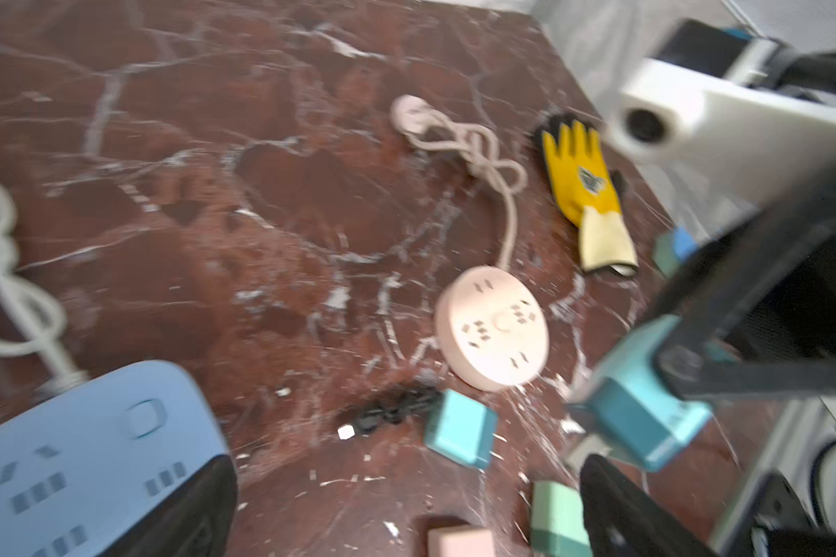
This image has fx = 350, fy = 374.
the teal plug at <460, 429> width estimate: 5 cm
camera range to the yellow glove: 44 cm
